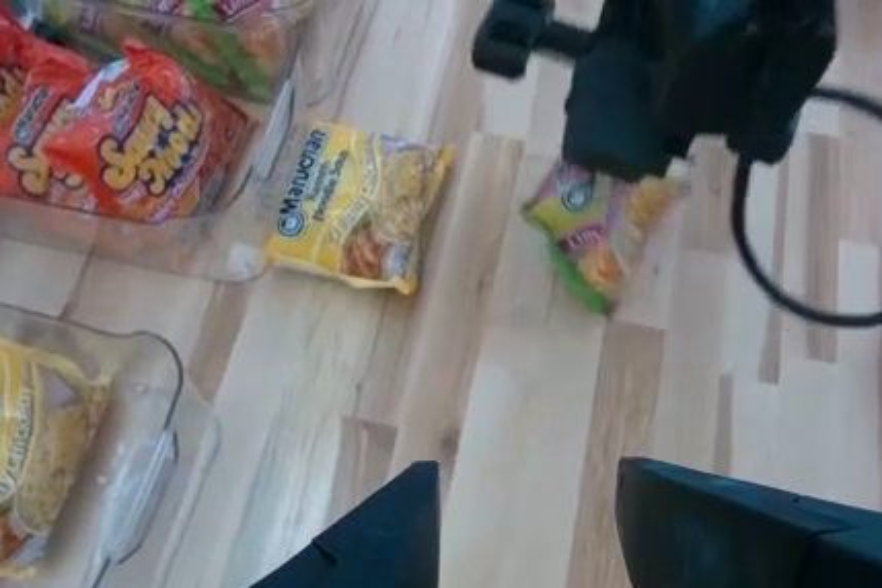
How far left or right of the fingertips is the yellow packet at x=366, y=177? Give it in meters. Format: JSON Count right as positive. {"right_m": -0.085}
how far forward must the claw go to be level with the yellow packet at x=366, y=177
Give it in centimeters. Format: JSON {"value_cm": 41.3}
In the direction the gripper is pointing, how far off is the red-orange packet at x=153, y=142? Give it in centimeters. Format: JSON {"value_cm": 37.0}
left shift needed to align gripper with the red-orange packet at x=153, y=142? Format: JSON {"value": true}
